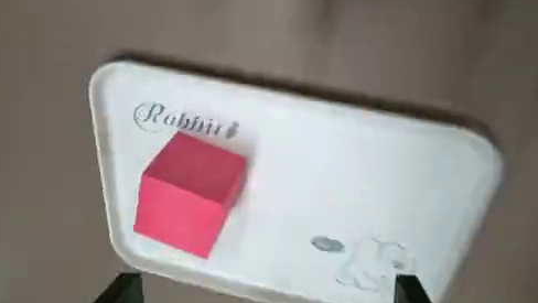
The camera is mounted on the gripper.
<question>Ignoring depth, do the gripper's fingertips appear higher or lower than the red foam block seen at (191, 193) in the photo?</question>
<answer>In the photo, the gripper's fingertips appear lower than the red foam block seen at (191, 193).</answer>
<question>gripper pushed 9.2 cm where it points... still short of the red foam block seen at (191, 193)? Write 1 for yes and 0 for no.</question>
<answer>1</answer>
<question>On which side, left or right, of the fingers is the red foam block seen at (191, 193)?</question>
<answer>I'm going with left.</answer>
